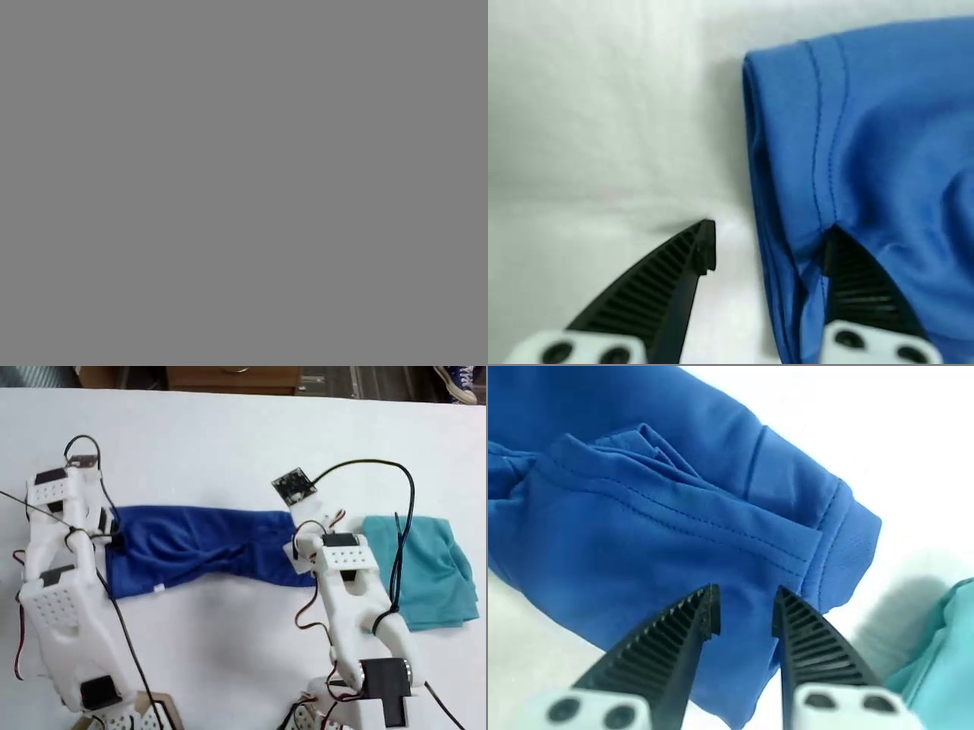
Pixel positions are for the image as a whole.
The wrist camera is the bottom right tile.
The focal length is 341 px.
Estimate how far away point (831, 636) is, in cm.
9.9
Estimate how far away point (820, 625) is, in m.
0.105
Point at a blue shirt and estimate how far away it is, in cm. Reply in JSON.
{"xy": [640, 534], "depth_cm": 13.2}
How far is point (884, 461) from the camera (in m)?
0.166
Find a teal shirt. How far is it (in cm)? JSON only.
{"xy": [943, 662], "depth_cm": 14.2}
